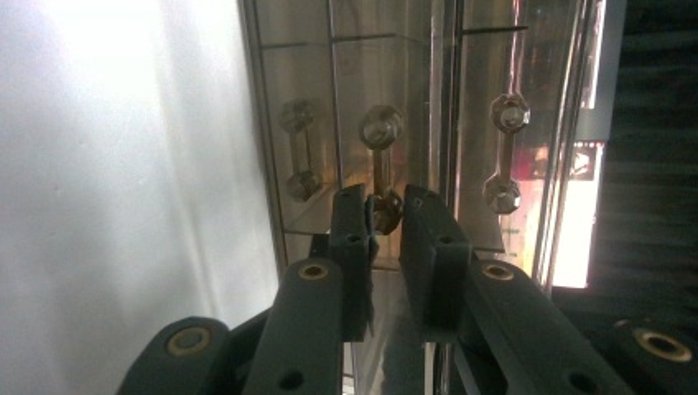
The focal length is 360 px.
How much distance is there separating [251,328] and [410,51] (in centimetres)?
9.2

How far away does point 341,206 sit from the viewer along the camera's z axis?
89 millimetres

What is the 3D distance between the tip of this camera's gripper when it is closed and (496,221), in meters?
0.04

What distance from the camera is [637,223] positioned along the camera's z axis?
1.95 meters

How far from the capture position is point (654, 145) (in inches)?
72.04

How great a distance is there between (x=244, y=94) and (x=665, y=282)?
2.68 metres

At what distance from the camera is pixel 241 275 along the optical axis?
0.13 meters

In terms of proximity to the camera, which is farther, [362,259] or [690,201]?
[690,201]

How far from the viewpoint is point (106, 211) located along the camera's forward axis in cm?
8.0

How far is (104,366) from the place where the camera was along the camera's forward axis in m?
0.08

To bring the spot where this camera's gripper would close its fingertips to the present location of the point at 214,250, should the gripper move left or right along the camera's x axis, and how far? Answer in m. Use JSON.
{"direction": "left", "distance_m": 0.053}

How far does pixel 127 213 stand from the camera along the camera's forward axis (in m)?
0.09

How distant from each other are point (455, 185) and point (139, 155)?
92 millimetres

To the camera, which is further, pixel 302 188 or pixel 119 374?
pixel 302 188

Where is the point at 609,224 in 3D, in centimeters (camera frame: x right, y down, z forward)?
(146.7, 15.5, 199.3)

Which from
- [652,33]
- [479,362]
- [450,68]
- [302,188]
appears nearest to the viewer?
[479,362]

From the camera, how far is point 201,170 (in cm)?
10.9

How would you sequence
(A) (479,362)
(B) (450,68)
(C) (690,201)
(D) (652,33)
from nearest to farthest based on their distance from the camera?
(A) (479,362), (B) (450,68), (D) (652,33), (C) (690,201)

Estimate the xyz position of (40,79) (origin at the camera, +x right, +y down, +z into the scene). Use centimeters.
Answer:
(-5.8, -2.2, 6.7)

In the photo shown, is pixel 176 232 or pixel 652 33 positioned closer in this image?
pixel 176 232

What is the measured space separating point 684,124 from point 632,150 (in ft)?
0.78

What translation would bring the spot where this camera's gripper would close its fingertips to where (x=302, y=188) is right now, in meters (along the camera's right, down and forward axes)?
(-0.027, -0.010, 0.026)

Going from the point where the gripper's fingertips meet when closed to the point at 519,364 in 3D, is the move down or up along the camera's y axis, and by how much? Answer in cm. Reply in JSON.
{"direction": "down", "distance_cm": 1.7}

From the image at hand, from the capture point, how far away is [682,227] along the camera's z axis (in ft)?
6.25

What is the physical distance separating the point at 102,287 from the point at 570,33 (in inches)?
5.34

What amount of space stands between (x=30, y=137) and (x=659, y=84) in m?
2.40

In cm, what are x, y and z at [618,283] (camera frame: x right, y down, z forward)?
(158.4, 51.1, 208.6)
